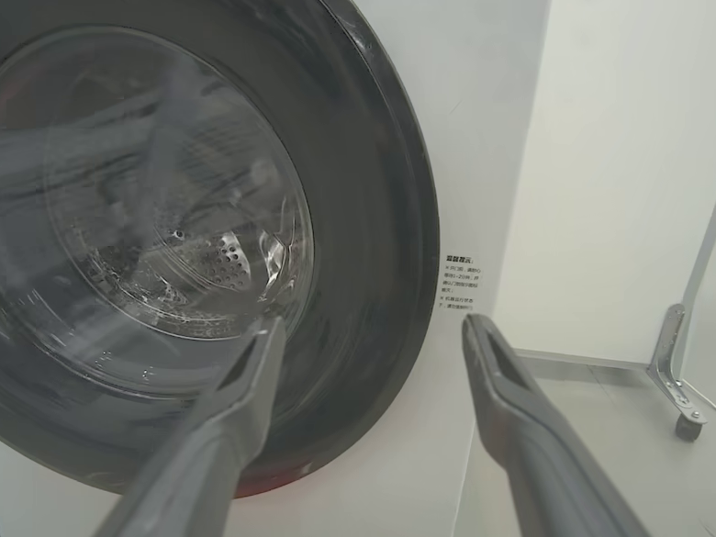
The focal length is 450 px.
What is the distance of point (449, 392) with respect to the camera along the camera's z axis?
16.29 inches

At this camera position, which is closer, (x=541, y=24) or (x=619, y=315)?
(x=541, y=24)

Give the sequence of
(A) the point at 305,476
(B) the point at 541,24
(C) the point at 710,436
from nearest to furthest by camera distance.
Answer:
1. (B) the point at 541,24
2. (A) the point at 305,476
3. (C) the point at 710,436

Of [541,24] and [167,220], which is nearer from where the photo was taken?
[541,24]

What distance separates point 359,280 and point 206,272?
0.159 meters

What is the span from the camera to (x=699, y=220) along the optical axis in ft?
2.940

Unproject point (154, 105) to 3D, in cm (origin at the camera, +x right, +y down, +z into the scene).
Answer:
(-15.9, -12.7, 38.0)

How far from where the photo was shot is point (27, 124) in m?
0.390

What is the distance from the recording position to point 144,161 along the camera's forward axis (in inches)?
16.00

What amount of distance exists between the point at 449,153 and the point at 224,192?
0.195 m

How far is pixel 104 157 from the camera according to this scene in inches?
16.06

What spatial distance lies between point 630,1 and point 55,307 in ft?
3.258

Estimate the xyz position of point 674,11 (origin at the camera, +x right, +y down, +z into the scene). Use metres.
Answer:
(0.565, -0.461, 0.805)

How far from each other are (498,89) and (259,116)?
6.91 inches

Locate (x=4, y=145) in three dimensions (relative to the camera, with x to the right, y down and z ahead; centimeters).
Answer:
(-28.9, -10.0, 39.4)

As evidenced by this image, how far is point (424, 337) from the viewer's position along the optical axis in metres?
0.373

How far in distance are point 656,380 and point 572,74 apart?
2.268ft

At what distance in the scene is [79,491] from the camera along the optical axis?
486 millimetres

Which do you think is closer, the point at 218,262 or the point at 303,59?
the point at 303,59

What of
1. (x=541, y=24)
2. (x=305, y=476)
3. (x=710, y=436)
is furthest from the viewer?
(x=710, y=436)

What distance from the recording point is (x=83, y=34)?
343mm

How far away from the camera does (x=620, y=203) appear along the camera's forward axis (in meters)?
0.905

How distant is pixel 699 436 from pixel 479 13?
39.10 inches
